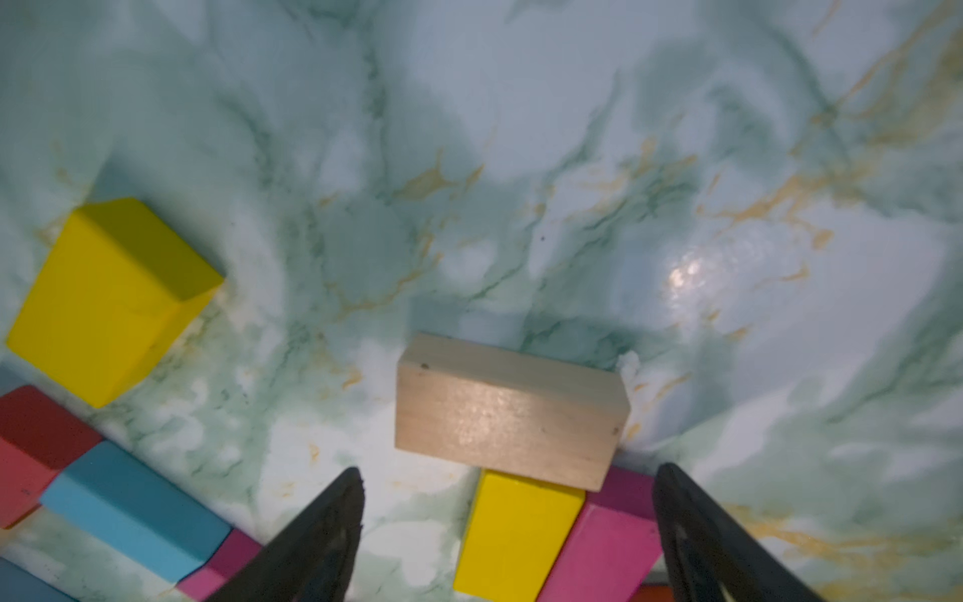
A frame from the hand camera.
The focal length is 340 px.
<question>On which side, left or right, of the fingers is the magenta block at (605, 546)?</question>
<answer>Right</answer>
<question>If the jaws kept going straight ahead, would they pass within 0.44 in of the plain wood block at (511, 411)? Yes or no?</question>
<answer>No</answer>
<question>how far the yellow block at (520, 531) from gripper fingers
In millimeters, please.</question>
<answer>~22 mm</answer>
